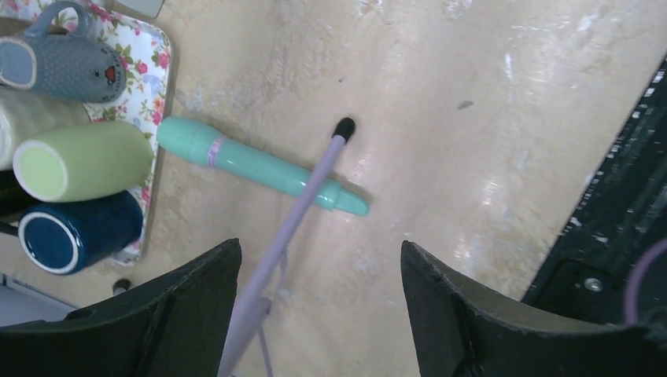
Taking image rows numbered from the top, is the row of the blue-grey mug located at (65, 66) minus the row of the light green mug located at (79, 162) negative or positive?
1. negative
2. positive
1
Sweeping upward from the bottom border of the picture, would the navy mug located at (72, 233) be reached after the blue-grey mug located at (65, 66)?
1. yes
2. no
2
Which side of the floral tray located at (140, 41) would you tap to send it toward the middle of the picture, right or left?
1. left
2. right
1
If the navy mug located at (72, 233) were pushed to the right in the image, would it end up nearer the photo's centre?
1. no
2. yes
2
